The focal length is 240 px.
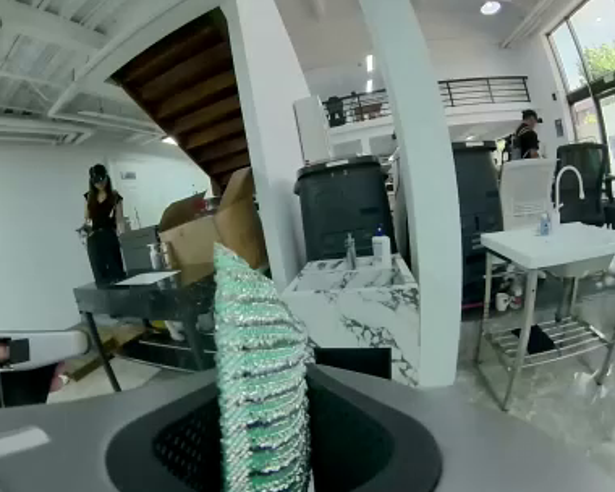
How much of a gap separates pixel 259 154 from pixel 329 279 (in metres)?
0.86

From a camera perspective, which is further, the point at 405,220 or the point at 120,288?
the point at 405,220

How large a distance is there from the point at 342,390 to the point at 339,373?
0.01 m

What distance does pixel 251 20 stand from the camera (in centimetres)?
144.7

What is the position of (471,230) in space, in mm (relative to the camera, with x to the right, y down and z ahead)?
(1001, -92, 1362)

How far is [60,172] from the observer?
82.67 inches

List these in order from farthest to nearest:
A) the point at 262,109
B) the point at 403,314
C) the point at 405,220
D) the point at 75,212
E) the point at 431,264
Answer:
1. the point at 75,212
2. the point at 405,220
3. the point at 262,109
4. the point at 431,264
5. the point at 403,314

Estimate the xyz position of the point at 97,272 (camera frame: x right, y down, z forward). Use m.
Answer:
(-1.913, 0.249, 1.765)

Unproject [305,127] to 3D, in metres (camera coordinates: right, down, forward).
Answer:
(-0.009, -1.239, 2.399)

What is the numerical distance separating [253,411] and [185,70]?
107.54 inches

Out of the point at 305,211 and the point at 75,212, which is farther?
the point at 75,212

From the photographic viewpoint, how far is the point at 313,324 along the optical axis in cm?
82.2

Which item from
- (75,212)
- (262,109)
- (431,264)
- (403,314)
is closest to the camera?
(403,314)

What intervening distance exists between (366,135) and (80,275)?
18.435ft

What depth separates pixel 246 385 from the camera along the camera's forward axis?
0.236 ft

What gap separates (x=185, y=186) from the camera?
417.0cm

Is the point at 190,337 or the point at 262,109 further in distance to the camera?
the point at 262,109

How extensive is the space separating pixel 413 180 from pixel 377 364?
794mm

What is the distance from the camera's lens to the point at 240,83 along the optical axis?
52.89 inches

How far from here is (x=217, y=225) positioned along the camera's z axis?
1294 mm

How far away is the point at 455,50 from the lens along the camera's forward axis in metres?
4.19

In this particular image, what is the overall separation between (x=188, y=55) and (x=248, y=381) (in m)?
2.68

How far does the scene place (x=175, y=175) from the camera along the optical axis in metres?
4.03
